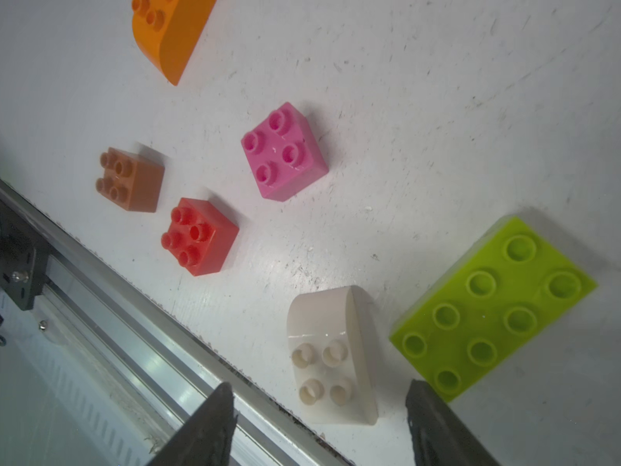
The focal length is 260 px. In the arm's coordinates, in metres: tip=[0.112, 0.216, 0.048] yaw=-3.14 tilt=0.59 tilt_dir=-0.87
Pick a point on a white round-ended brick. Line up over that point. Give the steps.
White round-ended brick: pixel (329, 354)
Spot straight below the gripper: (331, 364)
Offset right in the image ≈ -0.001 m
Offset up in the image ≈ 0.004 m
Image right, in the arm's axes = (cos(yaw), sin(yaw)) = (cos(-3.14), sin(-3.14)) = (-1.000, -0.002)
Image up, in the arm's axes = (-sin(yaw), cos(yaw)) = (0.002, -1.000)
Move = offset right * image right + offset up * image up = -0.001 * (-1.000, -0.002) + 0.004 * (0.002, -1.000) = (0.001, -0.004) m
New position = tip + move = (0.112, 0.216) + (0.001, -0.004) = (0.113, 0.212) m
Distance to move = sqrt(0.001^2 + (-0.004)^2) = 0.004 m
Lined up before moving (within 0.02 m)? 0.004 < 0.02, so yes
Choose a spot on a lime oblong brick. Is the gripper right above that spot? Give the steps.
Lime oblong brick: pixel (494, 307)
Spot straight below the gripper: (331, 364)
Offset right in the image ≈ 0.058 m
Offset up in the image ≈ 0.030 m
Image right, in the arm's axes = (cos(yaw), sin(yaw)) = (cos(-3.14), sin(-3.14)) = (-1.000, -0.002)
Image up, in the arm's axes = (-sin(yaw), cos(yaw)) = (0.002, -1.000)
Move = offset right * image right + offset up * image up = 0.058 * (-1.000, -0.002) + 0.030 * (0.002, -1.000) = (-0.058, -0.030) m
New position = tip + move = (0.112, 0.216) + (-0.058, -0.030) = (0.054, 0.186) m
Distance to move = sqrt((-0.058)^2 + (-0.030)^2) = 0.065 m
Lined up (within 0.02 m)? 0.065 >= 0.02, so no
